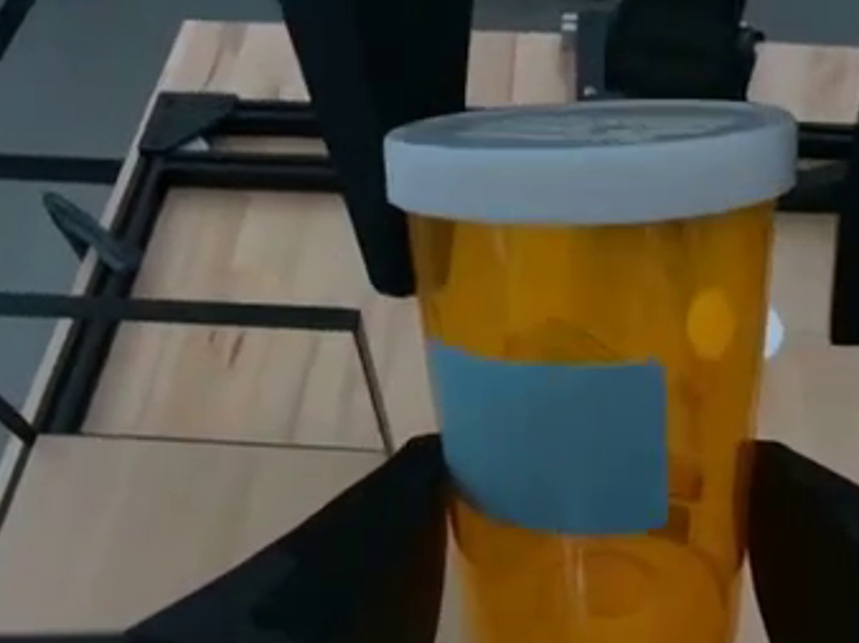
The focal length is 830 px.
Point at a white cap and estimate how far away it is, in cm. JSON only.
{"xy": [595, 161], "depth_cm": 7.5}
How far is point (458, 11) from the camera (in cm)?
11.5
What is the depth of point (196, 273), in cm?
56.2
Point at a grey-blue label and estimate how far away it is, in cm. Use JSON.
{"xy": [552, 425], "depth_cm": 8.7}
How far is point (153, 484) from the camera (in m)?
0.435
